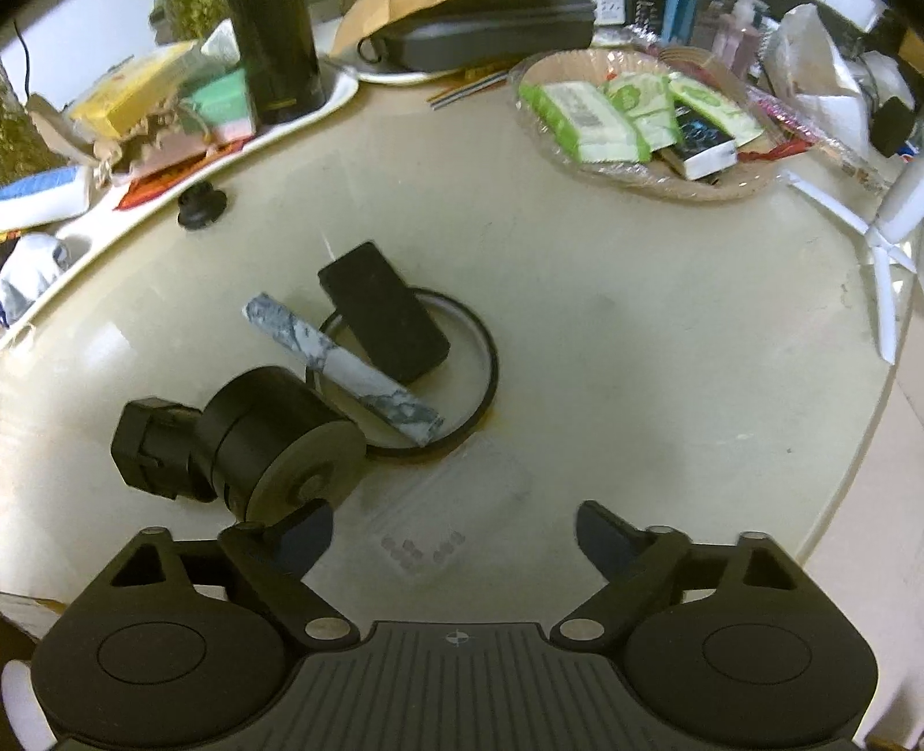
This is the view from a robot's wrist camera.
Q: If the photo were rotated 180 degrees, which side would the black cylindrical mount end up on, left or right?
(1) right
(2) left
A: 1
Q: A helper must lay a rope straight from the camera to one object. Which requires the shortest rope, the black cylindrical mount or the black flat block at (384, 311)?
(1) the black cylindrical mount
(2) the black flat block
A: 1
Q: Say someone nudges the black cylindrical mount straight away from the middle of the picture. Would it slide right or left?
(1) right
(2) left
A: 2
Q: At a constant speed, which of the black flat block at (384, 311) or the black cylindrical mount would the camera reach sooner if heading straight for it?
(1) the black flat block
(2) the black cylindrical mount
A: 2
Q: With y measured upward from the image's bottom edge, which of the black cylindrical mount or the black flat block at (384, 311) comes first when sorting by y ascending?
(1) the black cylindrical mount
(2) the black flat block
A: 1
